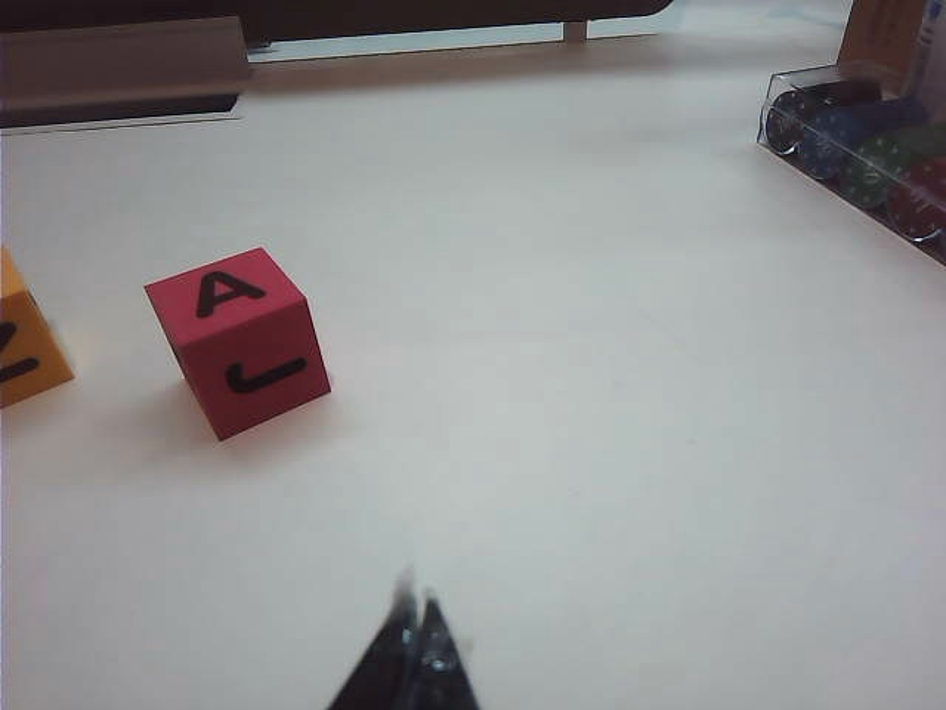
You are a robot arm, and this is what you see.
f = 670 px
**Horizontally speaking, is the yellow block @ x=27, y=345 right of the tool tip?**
No

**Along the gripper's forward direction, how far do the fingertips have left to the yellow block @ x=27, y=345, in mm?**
184

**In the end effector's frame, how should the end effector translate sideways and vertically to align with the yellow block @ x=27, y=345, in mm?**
left: 191; down: 68

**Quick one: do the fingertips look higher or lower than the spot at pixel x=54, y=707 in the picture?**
Higher

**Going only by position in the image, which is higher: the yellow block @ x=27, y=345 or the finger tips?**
The yellow block @ x=27, y=345

